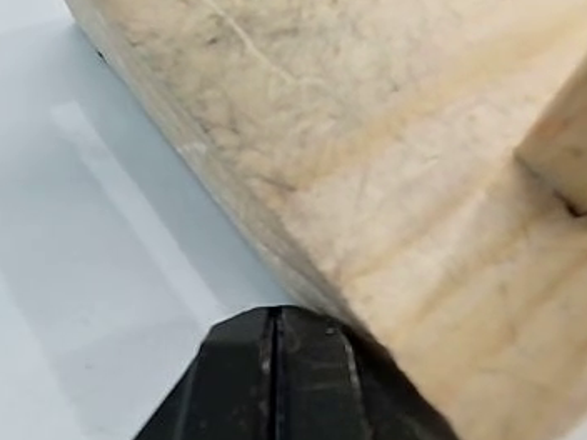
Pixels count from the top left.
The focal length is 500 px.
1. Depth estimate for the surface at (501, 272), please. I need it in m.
It's roughly 0.083 m from the lens.
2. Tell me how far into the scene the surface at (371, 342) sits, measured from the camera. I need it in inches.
About 2.9 in.
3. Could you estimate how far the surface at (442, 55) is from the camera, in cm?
10.3 cm from the camera.
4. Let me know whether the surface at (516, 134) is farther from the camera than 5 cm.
yep
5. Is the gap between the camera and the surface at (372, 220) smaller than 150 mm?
yep
